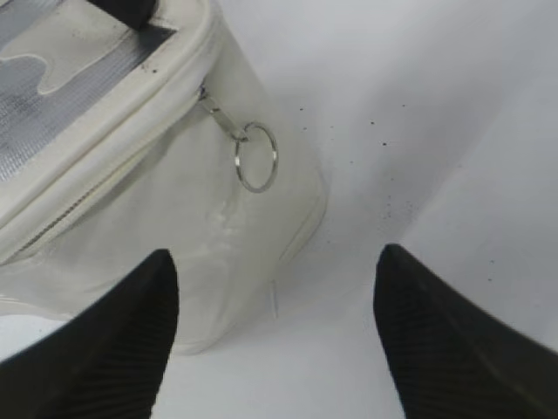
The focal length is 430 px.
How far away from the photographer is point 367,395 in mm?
199

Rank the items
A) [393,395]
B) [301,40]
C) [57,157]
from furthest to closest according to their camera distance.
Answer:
1. [301,40]
2. [393,395]
3. [57,157]

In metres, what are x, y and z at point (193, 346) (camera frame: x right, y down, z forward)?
(-0.047, 0.082, 0.231)

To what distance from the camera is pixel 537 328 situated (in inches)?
7.38

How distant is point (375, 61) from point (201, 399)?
0.240 metres

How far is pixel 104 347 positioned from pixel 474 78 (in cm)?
25.8

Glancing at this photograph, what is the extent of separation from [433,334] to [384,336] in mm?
31

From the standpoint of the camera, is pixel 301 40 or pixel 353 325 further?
pixel 301 40

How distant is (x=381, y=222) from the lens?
0.241m

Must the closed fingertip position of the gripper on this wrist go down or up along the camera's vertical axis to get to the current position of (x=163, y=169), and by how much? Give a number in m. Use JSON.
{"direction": "up", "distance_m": 0.034}

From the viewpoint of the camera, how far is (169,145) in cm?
15.4

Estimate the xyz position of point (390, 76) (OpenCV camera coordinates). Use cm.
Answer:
(7.4, -7.9, 29.0)

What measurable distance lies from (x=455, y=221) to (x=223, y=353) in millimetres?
143

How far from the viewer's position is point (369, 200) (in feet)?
0.823

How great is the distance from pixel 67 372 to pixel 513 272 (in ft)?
0.646

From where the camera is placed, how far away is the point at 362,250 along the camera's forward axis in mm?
237

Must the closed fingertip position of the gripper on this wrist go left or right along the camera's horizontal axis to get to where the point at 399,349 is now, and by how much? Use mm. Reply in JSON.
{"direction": "right", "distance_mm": 30}

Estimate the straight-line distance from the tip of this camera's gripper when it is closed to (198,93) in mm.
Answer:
72

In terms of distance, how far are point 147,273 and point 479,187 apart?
188 millimetres

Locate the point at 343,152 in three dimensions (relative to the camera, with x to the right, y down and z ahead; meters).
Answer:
(0.041, -0.027, 0.275)

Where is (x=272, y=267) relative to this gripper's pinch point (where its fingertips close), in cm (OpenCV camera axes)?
(-0.4, 1.6, 11.9)

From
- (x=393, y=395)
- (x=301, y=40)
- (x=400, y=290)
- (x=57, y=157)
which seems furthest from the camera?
(x=301, y=40)

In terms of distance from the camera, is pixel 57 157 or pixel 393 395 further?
pixel 393 395

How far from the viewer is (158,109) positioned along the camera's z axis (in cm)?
13.9

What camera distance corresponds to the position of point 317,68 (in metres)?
0.322

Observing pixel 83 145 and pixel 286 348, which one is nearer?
pixel 83 145

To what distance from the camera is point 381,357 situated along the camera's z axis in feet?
0.673
